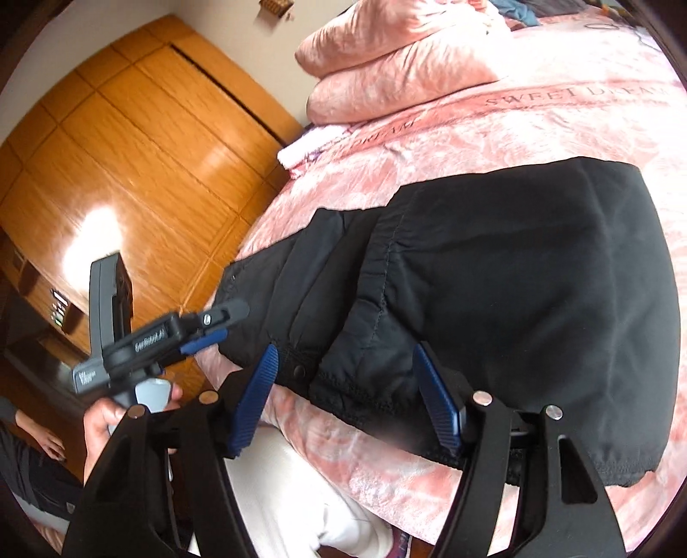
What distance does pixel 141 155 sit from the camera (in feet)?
4.00

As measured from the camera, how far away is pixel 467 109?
376mm

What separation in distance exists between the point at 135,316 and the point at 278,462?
1.59 meters

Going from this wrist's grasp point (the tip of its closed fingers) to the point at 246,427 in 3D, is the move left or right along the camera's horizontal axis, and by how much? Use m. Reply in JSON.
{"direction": "left", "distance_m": 0.034}

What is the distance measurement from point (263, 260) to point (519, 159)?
15.90 inches

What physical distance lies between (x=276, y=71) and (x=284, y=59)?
16.2cm

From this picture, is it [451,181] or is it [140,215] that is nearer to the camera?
[451,181]

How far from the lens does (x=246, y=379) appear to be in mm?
87

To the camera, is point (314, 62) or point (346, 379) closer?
point (346, 379)

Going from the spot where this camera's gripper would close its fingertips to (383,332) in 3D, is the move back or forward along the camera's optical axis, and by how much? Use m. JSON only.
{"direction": "forward", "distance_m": 0.044}

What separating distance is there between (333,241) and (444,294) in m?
0.21

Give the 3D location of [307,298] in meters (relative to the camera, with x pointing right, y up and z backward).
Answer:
(-0.041, -0.019, -0.290)

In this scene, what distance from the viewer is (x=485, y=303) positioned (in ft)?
0.43

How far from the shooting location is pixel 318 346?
24.2cm

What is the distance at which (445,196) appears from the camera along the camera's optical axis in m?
0.19

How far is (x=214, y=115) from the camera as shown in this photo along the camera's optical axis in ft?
5.18

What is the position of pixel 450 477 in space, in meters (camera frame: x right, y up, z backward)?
(0.069, -0.128, -0.126)

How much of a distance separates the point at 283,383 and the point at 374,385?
0.15 meters

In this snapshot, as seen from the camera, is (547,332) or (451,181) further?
(451,181)

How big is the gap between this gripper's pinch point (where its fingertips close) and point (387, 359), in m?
0.04

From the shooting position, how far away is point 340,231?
342mm

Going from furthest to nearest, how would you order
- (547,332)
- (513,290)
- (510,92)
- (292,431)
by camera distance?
(510,92) > (292,431) > (513,290) > (547,332)

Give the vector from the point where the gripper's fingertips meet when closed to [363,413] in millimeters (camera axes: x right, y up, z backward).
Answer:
(12, -51, -30)

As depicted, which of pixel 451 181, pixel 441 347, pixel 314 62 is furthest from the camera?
pixel 314 62

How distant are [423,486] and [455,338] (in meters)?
0.11

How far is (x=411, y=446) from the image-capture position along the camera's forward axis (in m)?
0.13

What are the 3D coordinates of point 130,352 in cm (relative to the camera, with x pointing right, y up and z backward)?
(-14.1, -4.7, -12.6)
